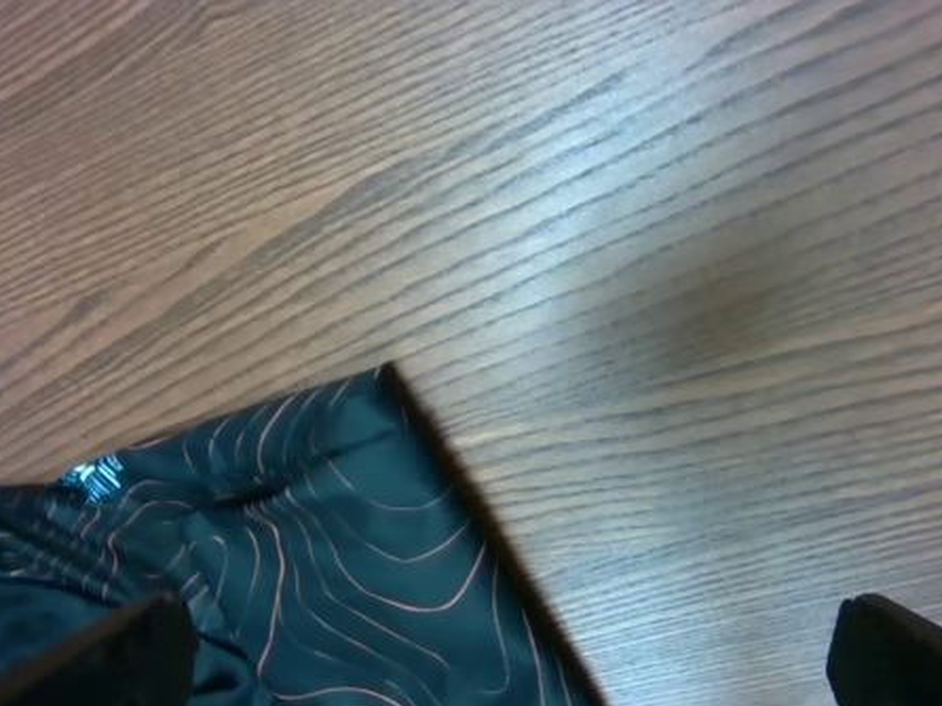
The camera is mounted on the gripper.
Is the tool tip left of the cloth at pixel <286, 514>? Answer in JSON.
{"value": false}

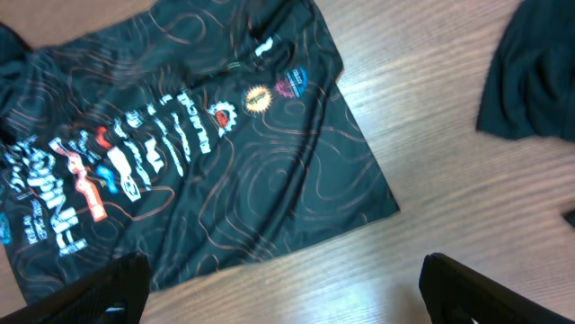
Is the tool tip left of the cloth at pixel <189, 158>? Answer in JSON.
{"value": false}

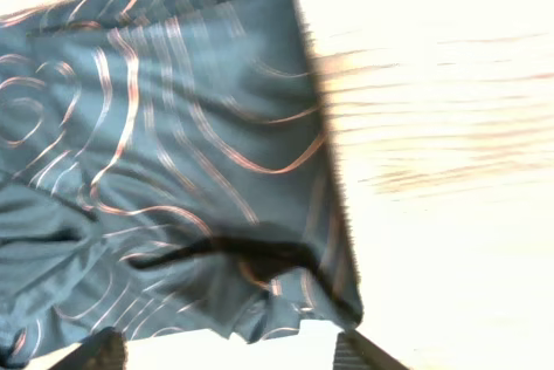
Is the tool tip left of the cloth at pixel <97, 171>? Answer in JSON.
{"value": false}

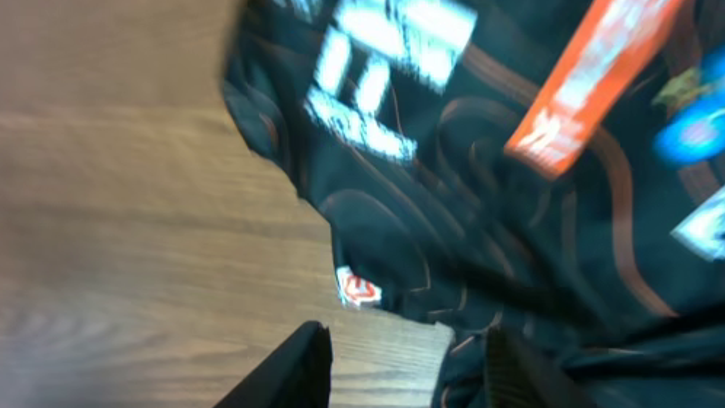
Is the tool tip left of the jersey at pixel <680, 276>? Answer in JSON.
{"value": true}

